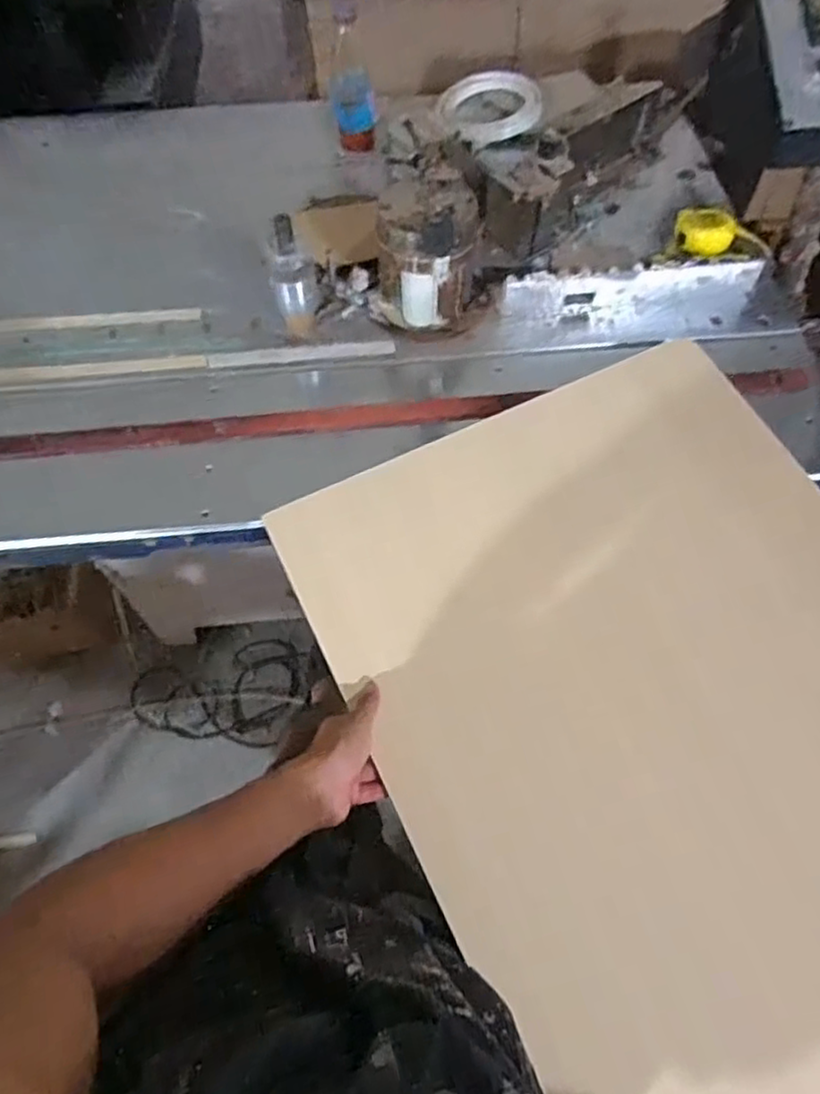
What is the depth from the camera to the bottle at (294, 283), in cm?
80.2
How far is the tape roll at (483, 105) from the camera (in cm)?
108.3
